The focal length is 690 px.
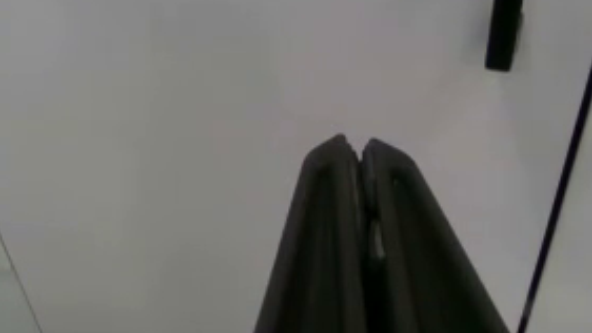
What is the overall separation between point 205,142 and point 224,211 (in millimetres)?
49

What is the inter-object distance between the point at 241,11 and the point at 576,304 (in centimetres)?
20.7

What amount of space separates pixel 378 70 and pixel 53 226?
293mm

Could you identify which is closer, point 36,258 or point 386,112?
point 386,112

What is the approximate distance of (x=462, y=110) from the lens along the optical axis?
285mm

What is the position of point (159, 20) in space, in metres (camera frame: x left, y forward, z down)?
(0.065, 0.339, -0.070)

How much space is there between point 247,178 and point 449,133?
0.127 meters

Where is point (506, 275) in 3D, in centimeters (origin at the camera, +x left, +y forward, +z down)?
(-10.2, 32.8, 5.3)

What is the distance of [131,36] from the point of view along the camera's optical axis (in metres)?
0.352

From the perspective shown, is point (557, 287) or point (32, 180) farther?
point (32, 180)

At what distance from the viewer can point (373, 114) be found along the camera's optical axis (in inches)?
12.15

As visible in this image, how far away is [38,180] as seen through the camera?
460mm

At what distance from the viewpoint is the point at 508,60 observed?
23.9 cm

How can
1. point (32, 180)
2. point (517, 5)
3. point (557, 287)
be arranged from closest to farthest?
point (517, 5) → point (557, 287) → point (32, 180)

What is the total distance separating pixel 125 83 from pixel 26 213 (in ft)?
0.566

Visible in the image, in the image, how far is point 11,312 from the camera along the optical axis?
599mm

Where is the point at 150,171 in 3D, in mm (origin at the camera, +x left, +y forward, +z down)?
(84, 409, 4)

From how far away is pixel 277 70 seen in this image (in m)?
0.324

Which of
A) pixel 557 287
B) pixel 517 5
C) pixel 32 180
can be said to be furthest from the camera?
pixel 32 180

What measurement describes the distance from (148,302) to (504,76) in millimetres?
326

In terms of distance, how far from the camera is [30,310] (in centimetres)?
58.2

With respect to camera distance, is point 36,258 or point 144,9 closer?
point 144,9

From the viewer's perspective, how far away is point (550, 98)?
26.4 cm
